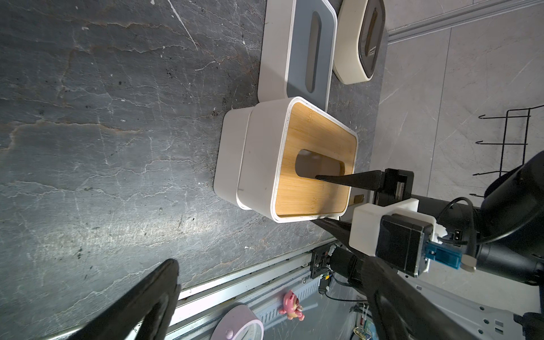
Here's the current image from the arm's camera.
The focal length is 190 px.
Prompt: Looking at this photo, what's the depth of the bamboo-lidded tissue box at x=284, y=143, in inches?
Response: 7.3

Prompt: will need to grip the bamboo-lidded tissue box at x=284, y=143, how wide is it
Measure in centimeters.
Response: 11.7

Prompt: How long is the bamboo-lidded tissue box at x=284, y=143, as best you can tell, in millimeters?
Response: 207

